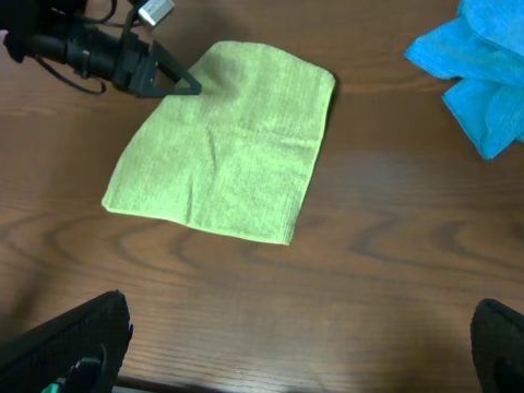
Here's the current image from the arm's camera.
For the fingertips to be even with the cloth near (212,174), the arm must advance 37.7 cm.
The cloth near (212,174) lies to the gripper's left.
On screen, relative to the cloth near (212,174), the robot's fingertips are lower.
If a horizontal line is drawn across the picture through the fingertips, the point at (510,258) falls above it.
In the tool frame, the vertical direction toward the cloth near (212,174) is down.
